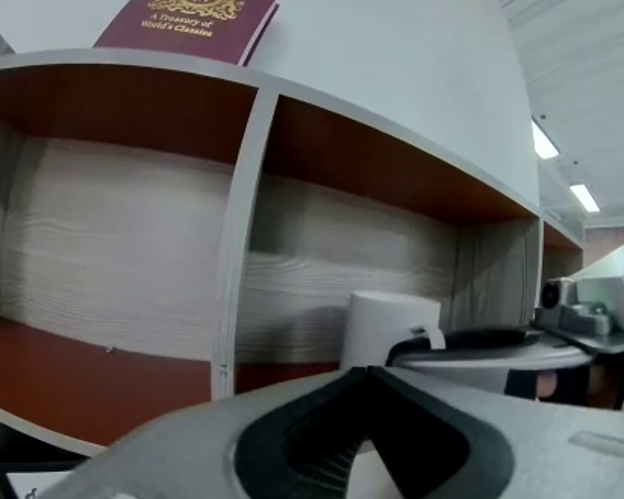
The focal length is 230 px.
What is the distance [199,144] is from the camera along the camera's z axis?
0.195 metres

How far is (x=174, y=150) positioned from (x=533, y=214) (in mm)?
395

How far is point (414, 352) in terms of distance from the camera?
0.109m

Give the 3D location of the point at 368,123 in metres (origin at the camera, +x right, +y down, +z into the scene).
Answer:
(0.032, -0.079, 0.129)

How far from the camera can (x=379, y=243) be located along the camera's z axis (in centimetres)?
27.6

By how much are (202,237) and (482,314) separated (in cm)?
35.2

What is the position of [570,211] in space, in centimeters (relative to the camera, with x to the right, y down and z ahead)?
(475.5, -80.7, 255.2)

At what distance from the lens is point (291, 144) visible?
0.174 meters

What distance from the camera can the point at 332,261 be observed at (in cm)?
26.1

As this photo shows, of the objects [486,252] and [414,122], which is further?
[414,122]

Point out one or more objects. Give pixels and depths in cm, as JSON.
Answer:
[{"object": "cup", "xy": [390, 326], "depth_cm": 16.0}]

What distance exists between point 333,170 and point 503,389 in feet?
0.684

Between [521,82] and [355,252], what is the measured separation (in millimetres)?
784

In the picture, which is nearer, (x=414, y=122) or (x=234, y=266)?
(x=234, y=266)

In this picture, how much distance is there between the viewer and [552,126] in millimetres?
1382

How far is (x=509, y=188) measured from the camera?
167 millimetres

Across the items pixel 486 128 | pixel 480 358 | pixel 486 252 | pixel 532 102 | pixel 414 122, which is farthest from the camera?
pixel 532 102

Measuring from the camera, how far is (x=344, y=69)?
10.55 inches
